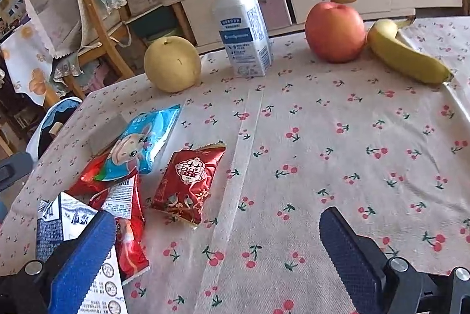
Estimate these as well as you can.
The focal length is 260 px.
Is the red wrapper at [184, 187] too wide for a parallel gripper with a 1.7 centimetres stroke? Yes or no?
Yes
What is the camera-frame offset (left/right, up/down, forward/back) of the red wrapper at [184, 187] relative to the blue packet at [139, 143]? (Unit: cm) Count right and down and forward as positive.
[5.7, 3.4, -6.5]
